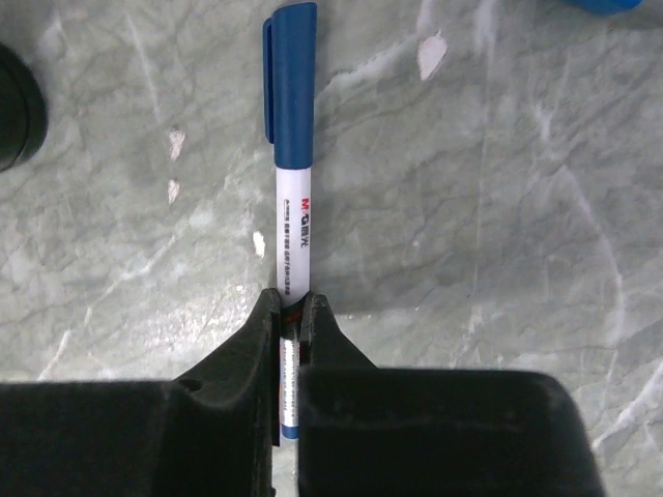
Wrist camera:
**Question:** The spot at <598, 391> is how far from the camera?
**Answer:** roughly 16 centimetres

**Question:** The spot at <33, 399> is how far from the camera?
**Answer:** roughly 3 centimetres

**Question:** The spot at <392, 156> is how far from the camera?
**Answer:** roughly 13 centimetres

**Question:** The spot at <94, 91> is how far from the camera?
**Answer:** roughly 13 centimetres

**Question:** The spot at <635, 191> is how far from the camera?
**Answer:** roughly 13 centimetres

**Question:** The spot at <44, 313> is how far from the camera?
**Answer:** roughly 16 centimetres

